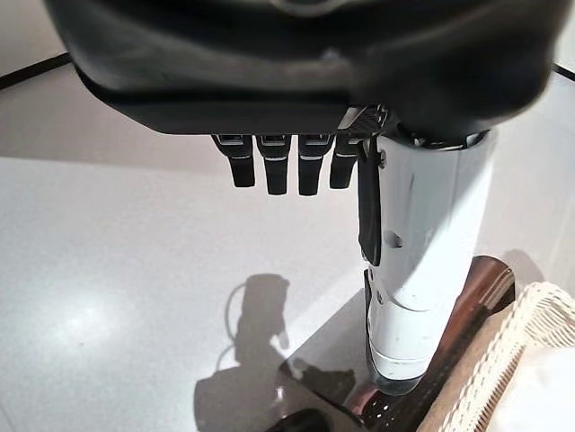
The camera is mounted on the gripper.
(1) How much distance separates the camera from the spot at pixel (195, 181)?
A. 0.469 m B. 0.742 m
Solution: B
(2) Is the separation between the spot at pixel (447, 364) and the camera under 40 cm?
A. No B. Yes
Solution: B
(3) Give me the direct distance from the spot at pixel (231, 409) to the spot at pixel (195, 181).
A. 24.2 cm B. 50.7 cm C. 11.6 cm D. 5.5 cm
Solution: B
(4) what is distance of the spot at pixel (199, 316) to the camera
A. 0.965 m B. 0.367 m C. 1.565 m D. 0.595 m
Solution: D
